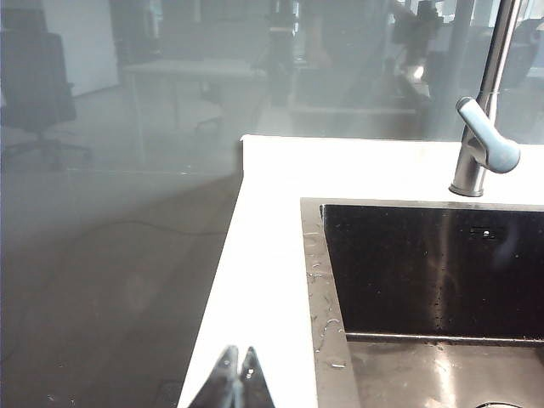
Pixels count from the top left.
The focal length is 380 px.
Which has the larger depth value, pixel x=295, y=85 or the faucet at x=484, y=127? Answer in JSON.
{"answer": "pixel x=295, y=85"}
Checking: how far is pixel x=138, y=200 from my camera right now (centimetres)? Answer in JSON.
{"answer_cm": 66.4}
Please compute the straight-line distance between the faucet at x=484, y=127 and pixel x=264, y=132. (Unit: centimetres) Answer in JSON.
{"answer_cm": 31.1}
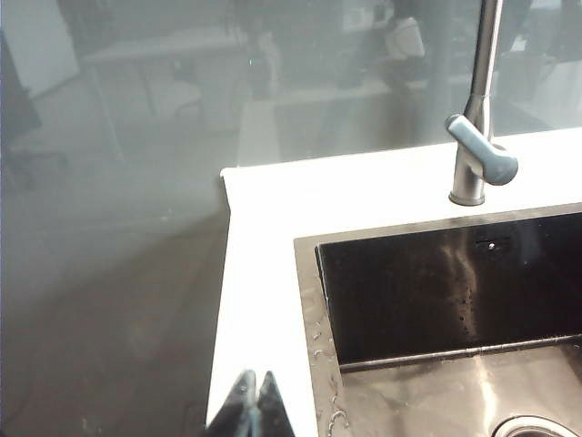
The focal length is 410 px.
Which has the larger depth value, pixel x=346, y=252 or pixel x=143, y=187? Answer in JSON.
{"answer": "pixel x=143, y=187"}
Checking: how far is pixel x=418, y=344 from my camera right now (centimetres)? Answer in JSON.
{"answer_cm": 58.7}
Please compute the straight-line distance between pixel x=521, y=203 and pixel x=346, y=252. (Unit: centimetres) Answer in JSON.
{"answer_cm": 24.5}
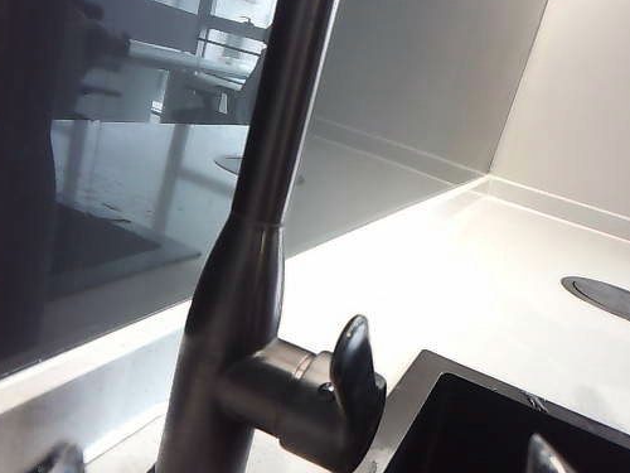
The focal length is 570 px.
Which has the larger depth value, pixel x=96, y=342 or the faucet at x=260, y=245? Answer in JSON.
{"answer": "pixel x=96, y=342"}
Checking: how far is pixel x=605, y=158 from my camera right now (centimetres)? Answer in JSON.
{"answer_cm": 123.7}
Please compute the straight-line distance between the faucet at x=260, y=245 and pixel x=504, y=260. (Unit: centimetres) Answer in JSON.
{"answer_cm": 68.9}
